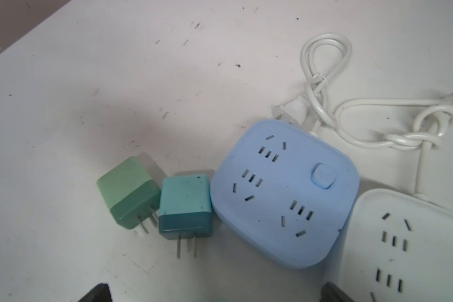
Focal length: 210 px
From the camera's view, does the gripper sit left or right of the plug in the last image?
right
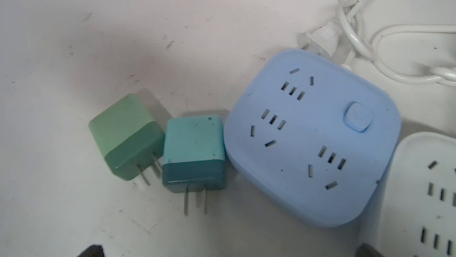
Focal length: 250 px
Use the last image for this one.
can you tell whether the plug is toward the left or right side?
left
